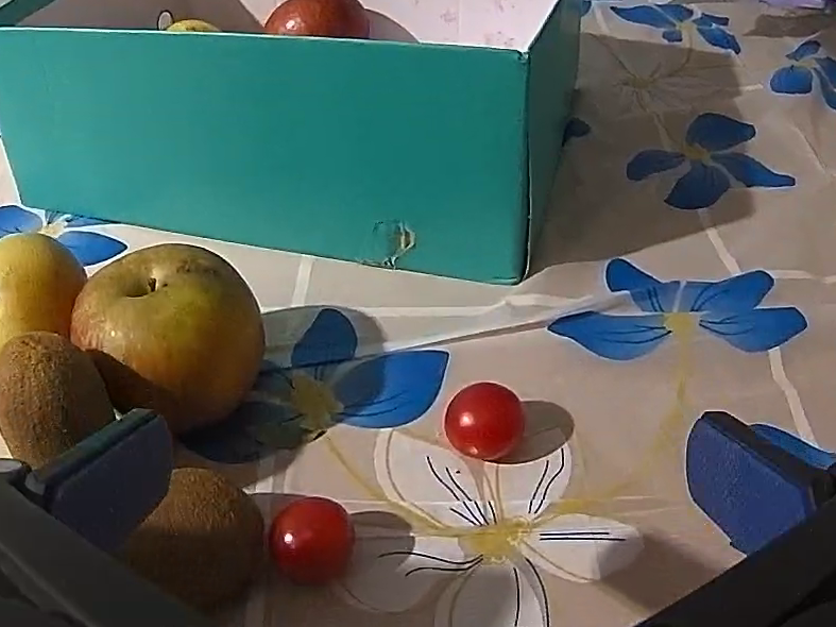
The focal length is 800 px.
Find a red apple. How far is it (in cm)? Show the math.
Pixel: (323, 10)
Edge pixels: (273, 10), (368, 14)
Size in the image = √((368 - 273)² + (14 - 10)²) = 95 px
Real size ≈ 5.9 cm
Depth = focal length × real size / size in the image = 800 × 5.9 / 95 = 49.7 cm
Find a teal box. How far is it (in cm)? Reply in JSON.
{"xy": [406, 149], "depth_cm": 31.3}
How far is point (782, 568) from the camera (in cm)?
6.6
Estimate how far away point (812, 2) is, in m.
0.46
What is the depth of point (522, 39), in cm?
48.7
